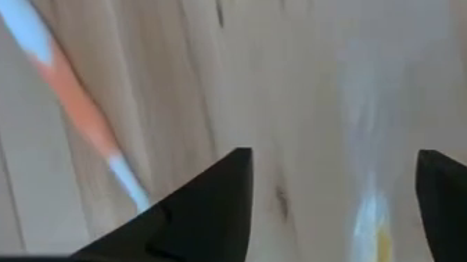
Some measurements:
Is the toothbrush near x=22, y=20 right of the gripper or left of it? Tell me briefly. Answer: Easy: left.
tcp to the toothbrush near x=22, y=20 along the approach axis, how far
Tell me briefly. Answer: 11.0 cm ahead.
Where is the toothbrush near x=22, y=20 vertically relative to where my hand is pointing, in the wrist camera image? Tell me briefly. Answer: Move 1.3 cm up.
